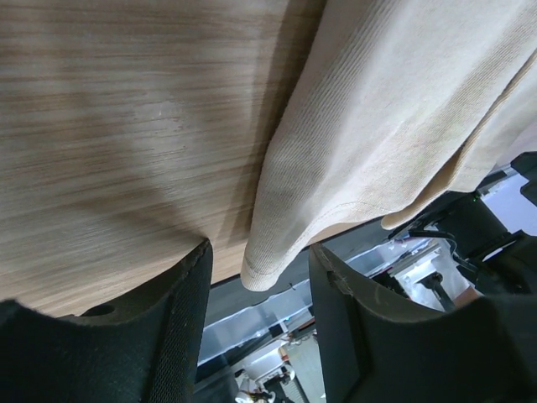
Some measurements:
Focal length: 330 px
[request] Is the robot's tool lined up with the tan cloth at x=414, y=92, allowing 4 centimetres of error?
[reply] no
